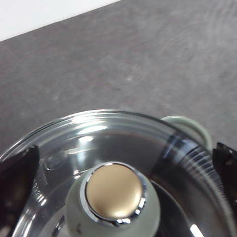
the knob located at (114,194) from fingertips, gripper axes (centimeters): left 0.9, down 5.1 and forward 2.9
